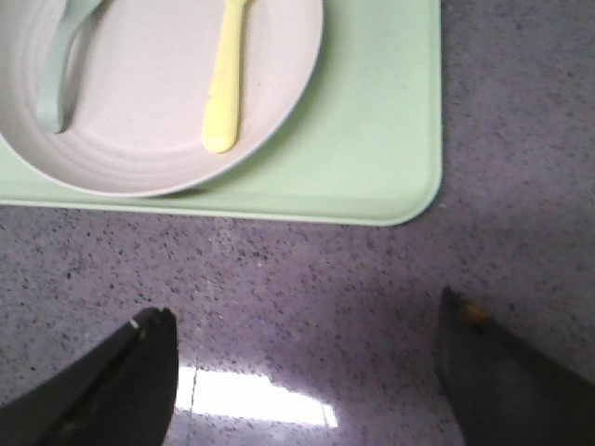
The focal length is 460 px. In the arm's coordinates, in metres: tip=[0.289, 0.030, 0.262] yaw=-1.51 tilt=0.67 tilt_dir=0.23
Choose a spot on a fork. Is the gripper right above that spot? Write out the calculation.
Fork: at (225, 84)
Going straight down, the gripper lands at: (340, 345)
Error right in the picture ≈ -0.065 m
Error up in the picture ≈ 0.163 m
Picture right, in the arm's axes = (cos(yaw), sin(yaw)) = (cos(-1.51), sin(-1.51)) = (0.061, -0.998)
Picture up, in the arm's axes = (-sin(yaw), cos(yaw)) = (0.998, 0.061)
Move = error right × picture right + error up × picture up = -0.065 × (0.061, -0.998) + 0.163 × (0.998, 0.061) = (0.159, 0.075) m
Target = tip + move = (0.289, 0.030) + (0.159, 0.075) = (0.448, 0.105) m
Distance to move = √(0.159² + 0.075²) = 0.176 m
Lined up (within 0.02 m)? 0.176 ≥ 0.02, so no
